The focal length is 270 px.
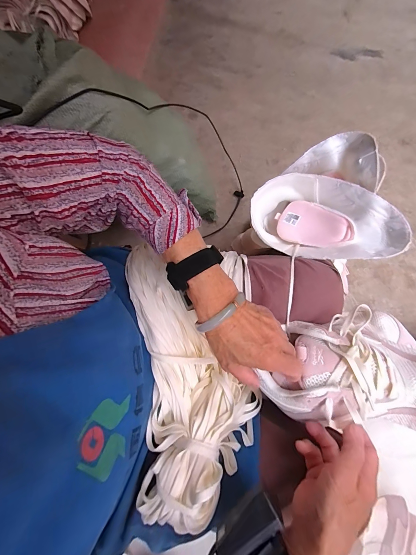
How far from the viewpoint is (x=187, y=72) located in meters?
0.959

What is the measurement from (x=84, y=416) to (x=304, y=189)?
0.468m

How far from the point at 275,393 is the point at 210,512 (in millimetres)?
138

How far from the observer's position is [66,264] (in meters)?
0.249

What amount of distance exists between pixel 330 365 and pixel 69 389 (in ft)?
0.903

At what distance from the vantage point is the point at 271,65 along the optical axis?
91.5 centimetres

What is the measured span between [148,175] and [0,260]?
0.155 m

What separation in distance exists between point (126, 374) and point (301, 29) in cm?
143.1

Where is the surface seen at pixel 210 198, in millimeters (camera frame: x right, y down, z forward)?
(9, -248, 763)

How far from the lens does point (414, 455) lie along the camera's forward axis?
0.775 metres

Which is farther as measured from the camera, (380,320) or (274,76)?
(274,76)

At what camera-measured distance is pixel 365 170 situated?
1.264ft

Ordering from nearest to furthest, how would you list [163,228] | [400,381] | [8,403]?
1. [8,403]
2. [163,228]
3. [400,381]

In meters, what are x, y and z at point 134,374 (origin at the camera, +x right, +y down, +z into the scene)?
(-0.082, 0.101, 0.326)

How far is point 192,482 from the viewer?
33.9 cm

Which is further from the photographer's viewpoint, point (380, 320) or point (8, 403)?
point (380, 320)

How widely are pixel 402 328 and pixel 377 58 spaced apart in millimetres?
1158

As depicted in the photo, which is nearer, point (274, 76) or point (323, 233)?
point (323, 233)

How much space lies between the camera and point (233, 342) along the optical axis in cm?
29.5

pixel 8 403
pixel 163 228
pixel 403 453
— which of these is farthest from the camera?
pixel 403 453

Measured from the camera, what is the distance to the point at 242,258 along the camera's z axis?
422mm

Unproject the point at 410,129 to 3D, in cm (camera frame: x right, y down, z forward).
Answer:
(78.4, -58.0, 91.1)

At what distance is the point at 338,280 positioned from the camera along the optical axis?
38.5cm
